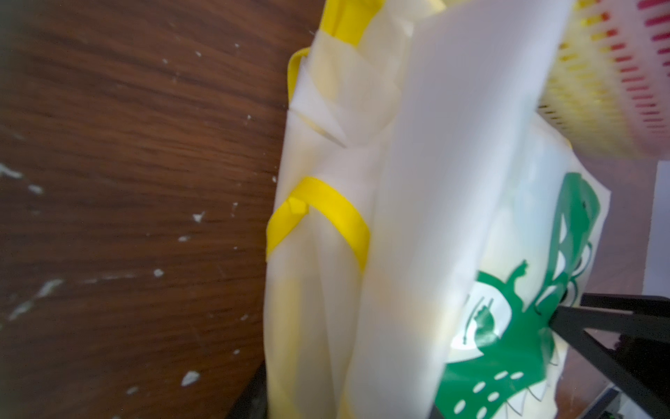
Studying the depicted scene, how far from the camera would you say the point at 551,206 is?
0.463 feet

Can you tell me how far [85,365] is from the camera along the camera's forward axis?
69 millimetres

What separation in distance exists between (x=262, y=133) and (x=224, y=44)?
2.9 cm

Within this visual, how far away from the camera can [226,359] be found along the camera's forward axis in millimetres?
88

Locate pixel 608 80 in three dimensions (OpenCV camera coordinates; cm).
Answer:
(13.2, -6.7, 11.4)

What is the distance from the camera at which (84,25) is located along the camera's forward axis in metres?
0.065

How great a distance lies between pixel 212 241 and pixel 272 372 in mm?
45

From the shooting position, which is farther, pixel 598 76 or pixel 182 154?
pixel 598 76

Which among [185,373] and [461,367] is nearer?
[185,373]

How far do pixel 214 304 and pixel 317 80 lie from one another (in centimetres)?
8.4

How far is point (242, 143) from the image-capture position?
3.37 inches

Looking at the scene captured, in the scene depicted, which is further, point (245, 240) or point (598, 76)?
point (598, 76)

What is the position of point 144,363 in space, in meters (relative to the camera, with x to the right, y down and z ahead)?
(-0.062, 0.041, 0.076)

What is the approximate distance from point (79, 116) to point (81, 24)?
0.91 inches

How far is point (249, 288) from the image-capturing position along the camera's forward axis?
0.091 meters

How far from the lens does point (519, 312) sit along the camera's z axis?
0.138m

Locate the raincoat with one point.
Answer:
(362, 218)

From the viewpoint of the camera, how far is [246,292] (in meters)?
0.090
